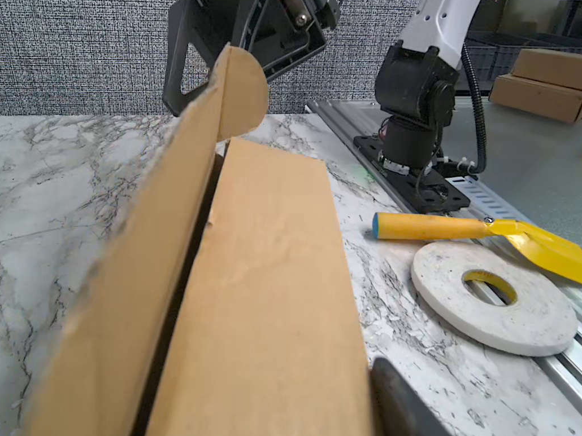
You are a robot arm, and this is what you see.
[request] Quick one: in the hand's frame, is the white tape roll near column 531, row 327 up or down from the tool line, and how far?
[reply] down: 144 millimeters
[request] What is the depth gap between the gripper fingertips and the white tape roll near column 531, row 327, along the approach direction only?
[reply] about 140 millimeters
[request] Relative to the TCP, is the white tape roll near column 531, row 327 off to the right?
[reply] yes
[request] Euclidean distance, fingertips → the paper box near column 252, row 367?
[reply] about 19 millimeters
